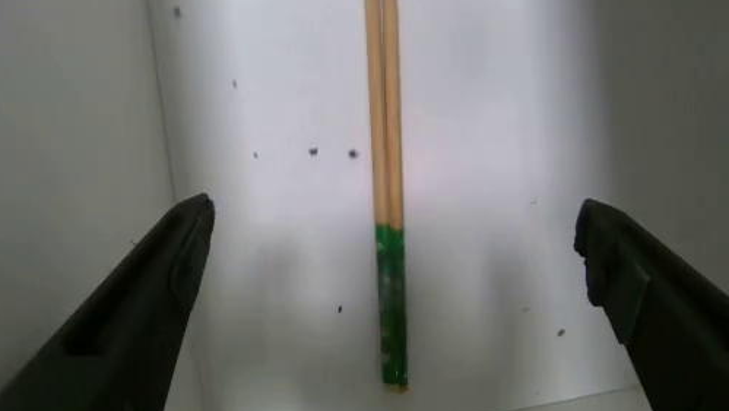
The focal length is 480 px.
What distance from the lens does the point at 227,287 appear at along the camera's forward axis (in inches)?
7.99

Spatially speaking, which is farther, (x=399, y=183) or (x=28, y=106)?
(x=399, y=183)

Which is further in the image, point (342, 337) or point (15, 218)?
point (342, 337)

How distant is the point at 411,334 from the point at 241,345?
74 millimetres

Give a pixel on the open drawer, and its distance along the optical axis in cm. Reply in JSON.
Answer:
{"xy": [60, 182], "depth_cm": 11.0}

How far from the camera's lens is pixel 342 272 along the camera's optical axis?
20.1 cm

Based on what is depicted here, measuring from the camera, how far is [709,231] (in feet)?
0.698

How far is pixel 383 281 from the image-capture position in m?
0.201

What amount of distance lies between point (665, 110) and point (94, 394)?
239mm

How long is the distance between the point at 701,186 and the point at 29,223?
251 mm

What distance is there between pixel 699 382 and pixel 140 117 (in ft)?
0.583

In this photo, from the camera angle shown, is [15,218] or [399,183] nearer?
[15,218]

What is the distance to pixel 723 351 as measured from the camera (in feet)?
0.241

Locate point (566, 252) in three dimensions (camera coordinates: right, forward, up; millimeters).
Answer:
(88, 207, -21)

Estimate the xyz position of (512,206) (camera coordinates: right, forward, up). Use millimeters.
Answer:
(64, 206, -1)

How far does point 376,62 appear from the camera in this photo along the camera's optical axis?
0.201 metres

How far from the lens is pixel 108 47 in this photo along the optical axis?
0.495 ft

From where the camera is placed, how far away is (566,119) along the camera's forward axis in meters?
0.209
